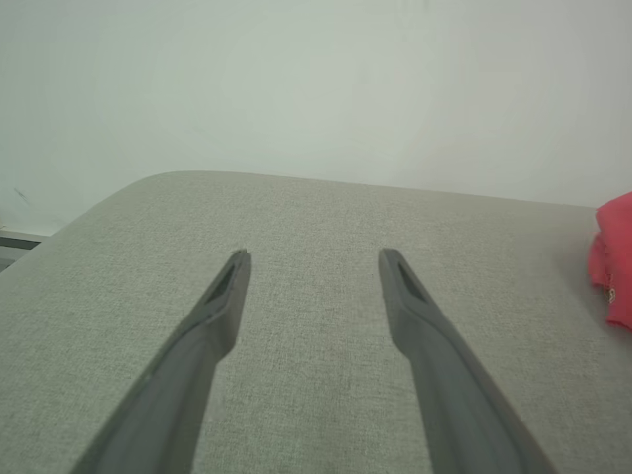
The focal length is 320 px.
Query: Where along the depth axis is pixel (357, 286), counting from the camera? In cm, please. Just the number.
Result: 26.0
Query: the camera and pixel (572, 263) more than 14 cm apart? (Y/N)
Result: Y.
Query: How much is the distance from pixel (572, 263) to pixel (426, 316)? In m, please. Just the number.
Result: 0.318
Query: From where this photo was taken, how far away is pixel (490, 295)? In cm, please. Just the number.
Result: 25.8
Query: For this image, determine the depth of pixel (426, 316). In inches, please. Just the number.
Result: 3.2
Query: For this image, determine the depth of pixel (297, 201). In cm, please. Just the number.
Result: 39.5
